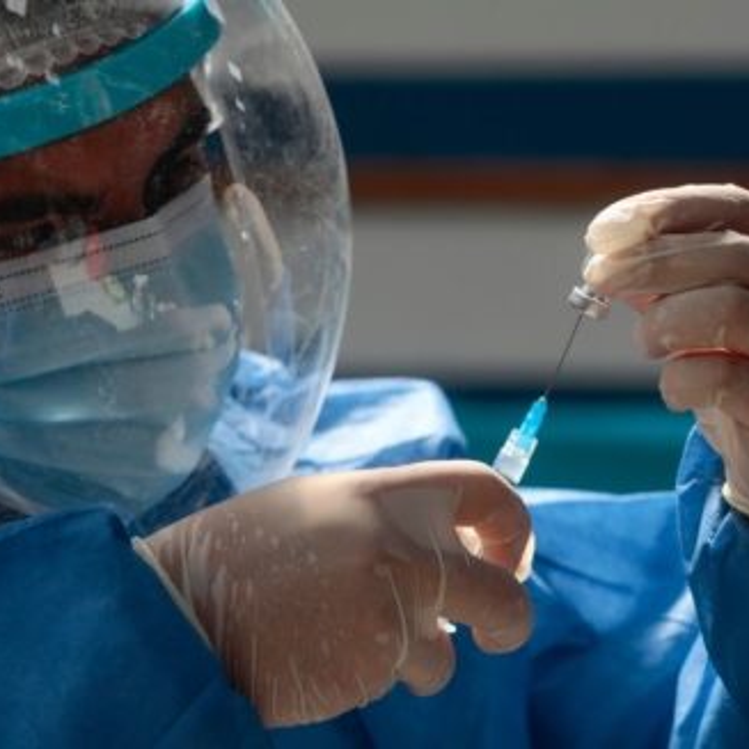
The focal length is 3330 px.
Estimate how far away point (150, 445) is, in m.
1.187
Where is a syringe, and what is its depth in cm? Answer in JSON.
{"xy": [537, 411], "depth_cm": 120.8}
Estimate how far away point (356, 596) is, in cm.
106.8
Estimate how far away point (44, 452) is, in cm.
117.8
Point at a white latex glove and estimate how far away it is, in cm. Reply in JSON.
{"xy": [351, 580], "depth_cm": 106.8}
